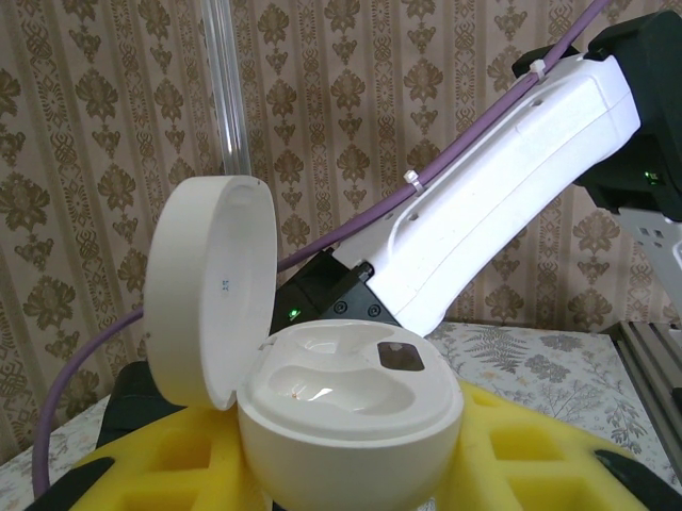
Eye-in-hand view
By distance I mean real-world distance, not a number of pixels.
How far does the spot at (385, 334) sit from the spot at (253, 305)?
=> 31mm
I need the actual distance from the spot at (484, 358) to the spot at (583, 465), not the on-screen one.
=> 612mm
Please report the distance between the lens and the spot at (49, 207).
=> 548mm
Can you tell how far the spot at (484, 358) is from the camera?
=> 629mm
